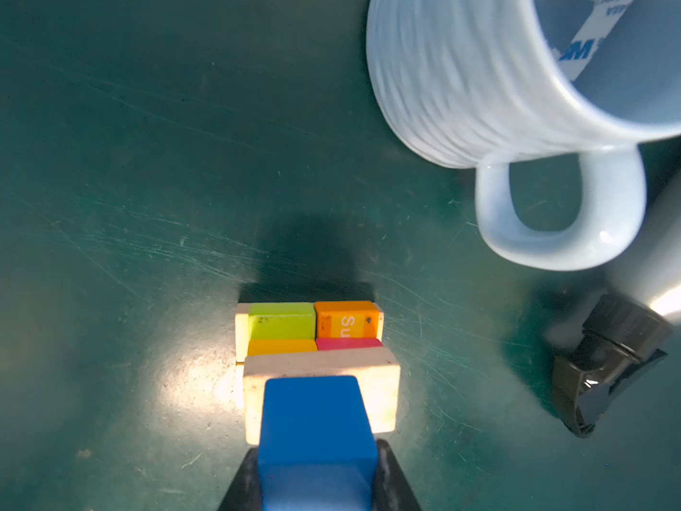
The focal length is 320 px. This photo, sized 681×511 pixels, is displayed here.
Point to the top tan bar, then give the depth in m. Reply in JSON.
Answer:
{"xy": [302, 365], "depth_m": 0.121}

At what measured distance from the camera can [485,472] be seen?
0.748ft

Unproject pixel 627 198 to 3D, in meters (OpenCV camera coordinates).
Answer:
(0.082, -0.015, 0.103)

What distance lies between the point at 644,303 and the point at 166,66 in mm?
243

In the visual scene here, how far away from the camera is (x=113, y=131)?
0.135 meters

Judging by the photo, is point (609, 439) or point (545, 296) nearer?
point (545, 296)

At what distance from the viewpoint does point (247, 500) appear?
69 millimetres

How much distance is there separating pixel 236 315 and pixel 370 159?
96 millimetres

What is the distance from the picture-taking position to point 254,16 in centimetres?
13.8

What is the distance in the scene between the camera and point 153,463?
17.4 centimetres

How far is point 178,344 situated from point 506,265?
0.185 m

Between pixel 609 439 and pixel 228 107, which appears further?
pixel 609 439

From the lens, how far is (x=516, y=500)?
0.791 feet

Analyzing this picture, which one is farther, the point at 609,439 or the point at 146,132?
the point at 609,439

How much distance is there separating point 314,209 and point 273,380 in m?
0.082

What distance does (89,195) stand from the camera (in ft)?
0.451

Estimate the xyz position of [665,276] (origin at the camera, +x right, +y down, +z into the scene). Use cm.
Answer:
(15.4, 1.0, 16.9)

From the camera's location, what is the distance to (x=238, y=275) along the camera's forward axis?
6.31 inches

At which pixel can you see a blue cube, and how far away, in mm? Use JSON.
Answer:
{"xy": [314, 420], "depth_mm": 90}
